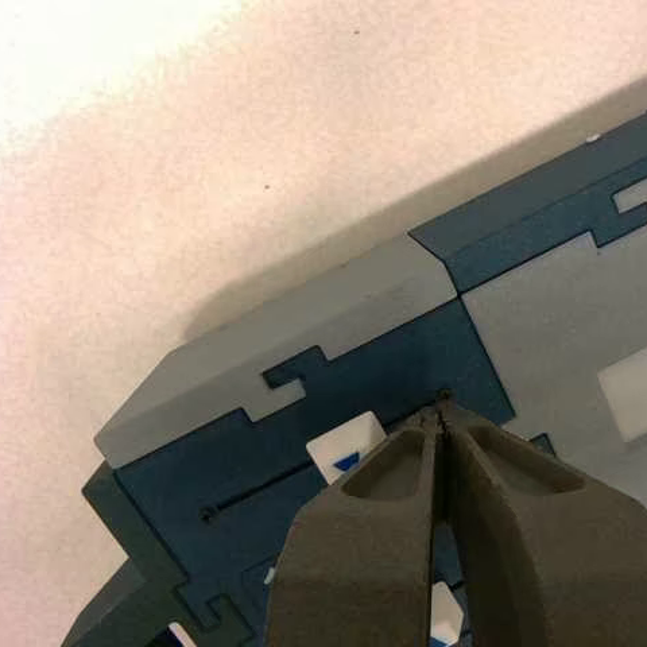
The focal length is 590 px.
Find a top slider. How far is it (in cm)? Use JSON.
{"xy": [344, 449], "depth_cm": 14.6}
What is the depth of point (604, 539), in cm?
7.4
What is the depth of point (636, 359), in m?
0.16
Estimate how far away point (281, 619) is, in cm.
7.0
